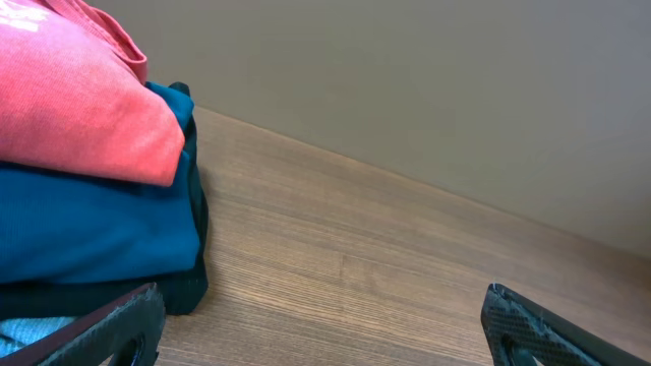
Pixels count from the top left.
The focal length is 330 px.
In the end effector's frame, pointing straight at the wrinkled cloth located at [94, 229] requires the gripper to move down.
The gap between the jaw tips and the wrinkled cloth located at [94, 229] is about 0.158 m.
